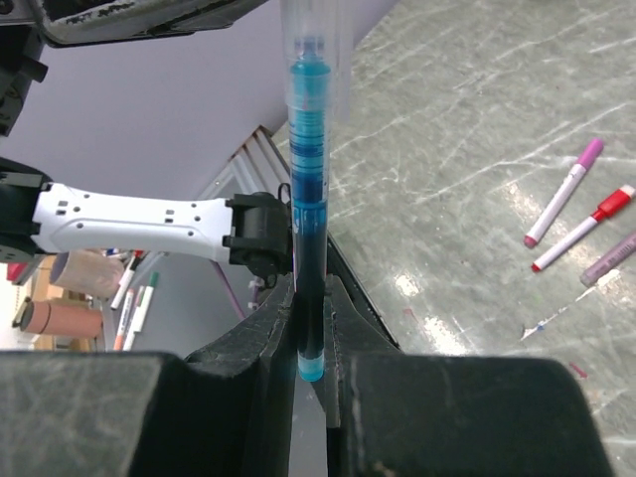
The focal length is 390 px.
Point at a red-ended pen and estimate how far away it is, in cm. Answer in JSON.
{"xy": [619, 199], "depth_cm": 35.4}
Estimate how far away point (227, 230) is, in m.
0.43
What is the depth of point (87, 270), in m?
0.79
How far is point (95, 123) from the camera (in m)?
0.59
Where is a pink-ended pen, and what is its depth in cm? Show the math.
Location: (583, 164)
Opposite edges: (526, 246), (600, 139)
Size in pixels = sqrt((600 - 526)^2 + (246 - 139)^2) = 130 px
Actual size: about 12.7 cm
Depth = focal length * actual size / size in pixels = 390 * 12.7 / 130 = 38.1 cm
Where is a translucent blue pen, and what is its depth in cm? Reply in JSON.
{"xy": [316, 25], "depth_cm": 8.0}
